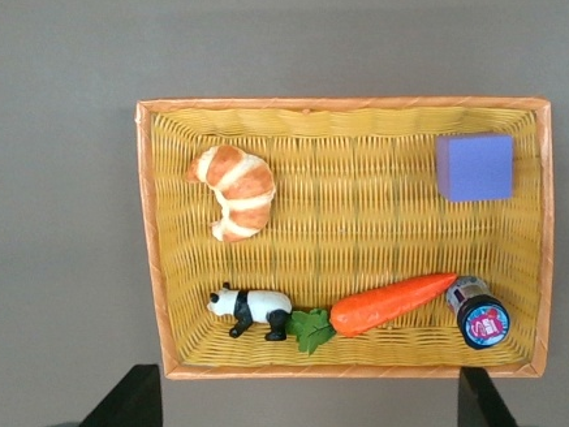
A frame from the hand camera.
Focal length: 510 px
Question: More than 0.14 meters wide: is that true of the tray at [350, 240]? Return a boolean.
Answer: True

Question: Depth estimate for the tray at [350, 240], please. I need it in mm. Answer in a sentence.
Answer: The estimated depth of the tray at [350, 240] from the camera is 558 millimeters.

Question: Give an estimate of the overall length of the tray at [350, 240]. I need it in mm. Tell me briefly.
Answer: Tip to tip, the tray at [350, 240] measures about 397 millimeters.

